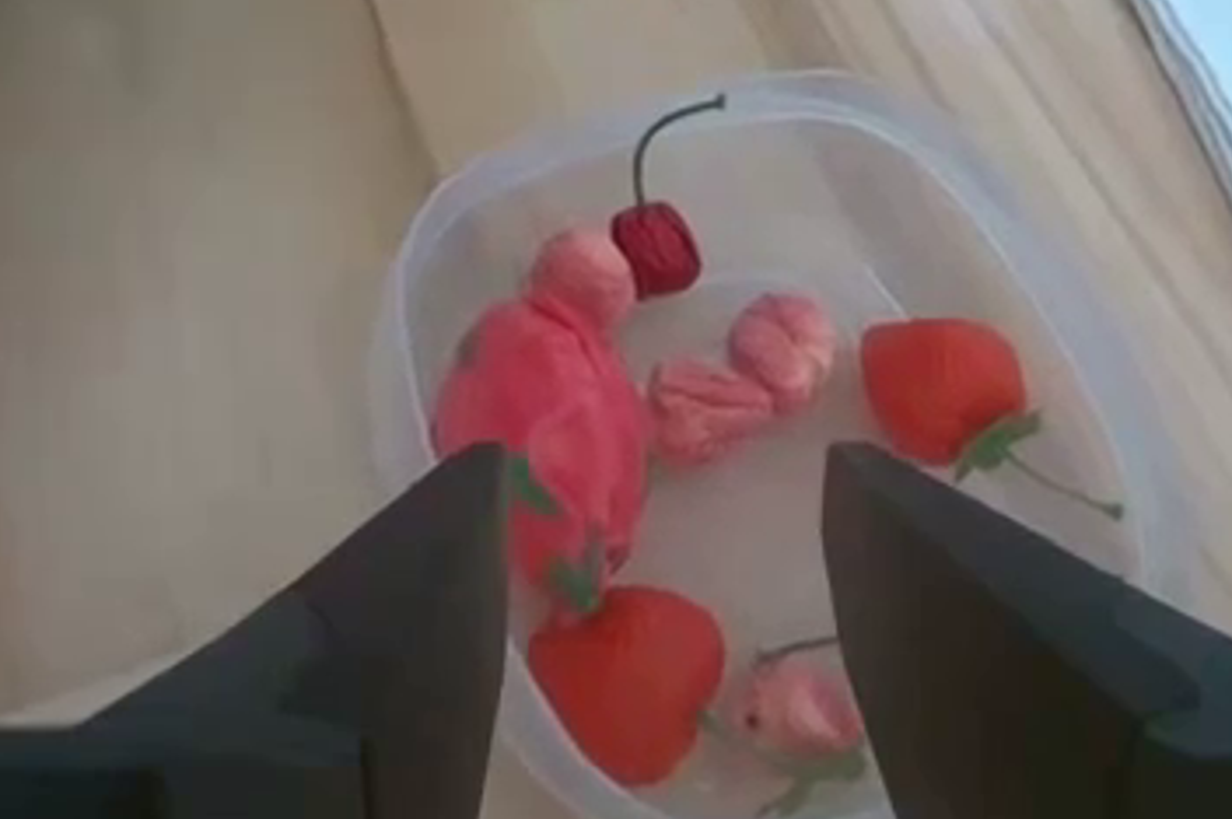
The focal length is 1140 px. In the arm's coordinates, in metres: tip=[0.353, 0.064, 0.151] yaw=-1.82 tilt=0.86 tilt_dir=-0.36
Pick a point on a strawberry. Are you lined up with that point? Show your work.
Strawberry: at (628, 663)
Going straight down, the gripper lands at: (542, 694)
Error right in the image ≈ 0.016 m
Error up in the image ≈ 0.005 m
Image right, in the arm's axes = (cos(yaw), sin(yaw)) = (cos(-1.82), sin(-1.82)) = (-0.247, -0.969)
Image up, in the arm's axes = (-sin(yaw), cos(yaw)) = (0.969, -0.247)
Move = error right × image right + error up × image up = 0.016 × (-0.247, -0.969) + 0.005 × (0.969, -0.247) = (0.001, -0.017) m
Target = tip + move = (0.353, 0.064) + (0.001, -0.017) = (0.354, 0.047) m
Length of the move = √(0.001² + (-0.017)²) = 0.017 m
Lined up (within 0.02 m)? 0.017 < 0.02, so yes
